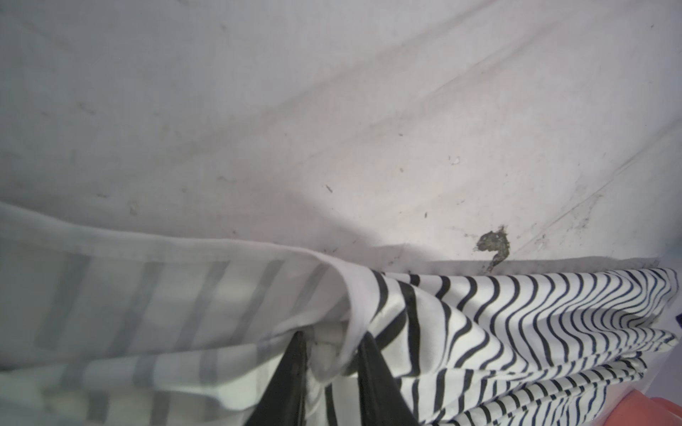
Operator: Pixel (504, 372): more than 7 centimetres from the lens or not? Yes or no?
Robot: Yes
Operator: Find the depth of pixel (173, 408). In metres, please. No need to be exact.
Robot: The camera is 0.09 metres from pixel (173, 408).
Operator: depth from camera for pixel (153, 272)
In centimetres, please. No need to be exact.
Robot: Looks like 8 centimetres.
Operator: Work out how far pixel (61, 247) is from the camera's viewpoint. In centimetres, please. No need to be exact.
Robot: 7 centimetres from the camera.
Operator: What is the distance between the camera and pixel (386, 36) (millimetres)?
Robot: Looks like 80 millimetres.
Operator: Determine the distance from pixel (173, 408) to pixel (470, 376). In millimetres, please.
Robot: The distance is about 169 millimetres.
